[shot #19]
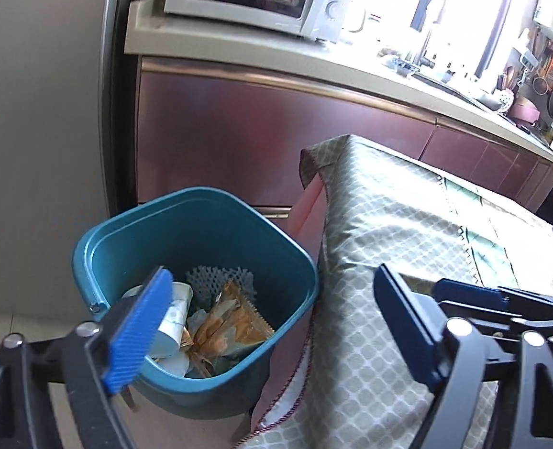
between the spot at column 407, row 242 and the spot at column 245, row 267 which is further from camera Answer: the spot at column 245, row 267
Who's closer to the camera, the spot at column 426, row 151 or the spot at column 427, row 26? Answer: the spot at column 426, row 151
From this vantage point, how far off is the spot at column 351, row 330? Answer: 18.6 cm
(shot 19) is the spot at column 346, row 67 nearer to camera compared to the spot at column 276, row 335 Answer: no
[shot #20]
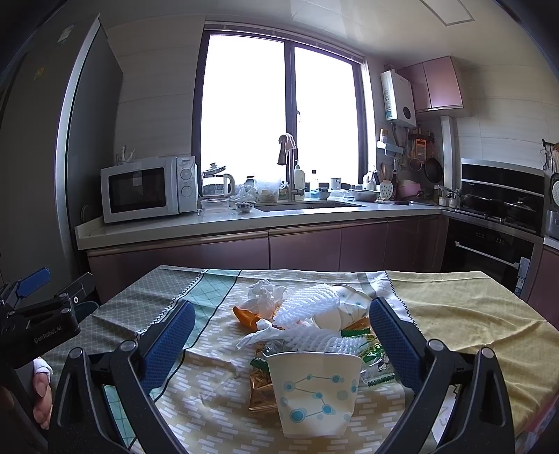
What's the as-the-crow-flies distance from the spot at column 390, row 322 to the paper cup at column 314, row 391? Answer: 10.7 cm
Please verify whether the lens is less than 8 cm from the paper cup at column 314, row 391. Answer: no
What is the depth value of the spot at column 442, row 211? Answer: 125.6 cm
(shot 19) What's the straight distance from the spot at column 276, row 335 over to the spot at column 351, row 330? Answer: 6.2 cm
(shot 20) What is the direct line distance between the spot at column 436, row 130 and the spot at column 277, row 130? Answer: 163.3 cm
